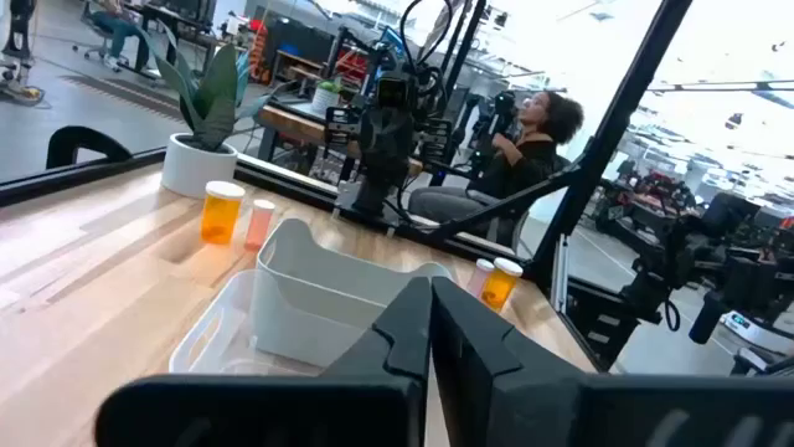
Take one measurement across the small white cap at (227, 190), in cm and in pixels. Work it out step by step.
True size ~ 4.3 cm
Edge pixels: (206, 190), (243, 190)
Size in the image = 243 - 206 = 37 px
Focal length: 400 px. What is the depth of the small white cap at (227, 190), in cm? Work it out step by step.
Depth = focal length * true size / size in the image = 400 * 4.3 / 37 = 46.5 cm
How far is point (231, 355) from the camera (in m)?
0.337
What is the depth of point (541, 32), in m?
4.145
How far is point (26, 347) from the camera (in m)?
0.276
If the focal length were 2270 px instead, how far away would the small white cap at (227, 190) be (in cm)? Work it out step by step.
Depth = focal length * true size / size in the image = 2270 * 4.3 / 37 = 263.8 cm
